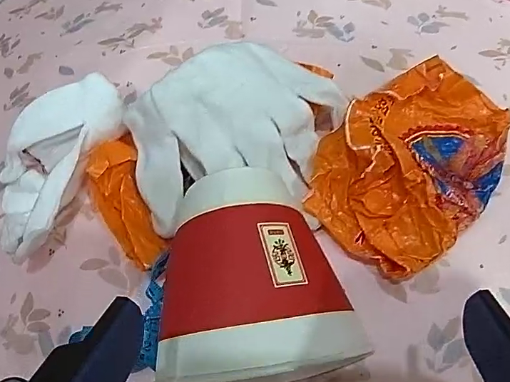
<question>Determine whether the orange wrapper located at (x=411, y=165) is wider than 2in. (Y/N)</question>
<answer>Y</answer>
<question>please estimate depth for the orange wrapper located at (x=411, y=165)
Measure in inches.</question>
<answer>8.2in</answer>
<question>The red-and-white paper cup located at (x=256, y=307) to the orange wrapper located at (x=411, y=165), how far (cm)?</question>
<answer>10.3cm</answer>
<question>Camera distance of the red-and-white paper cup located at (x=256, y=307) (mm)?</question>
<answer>152mm</answer>
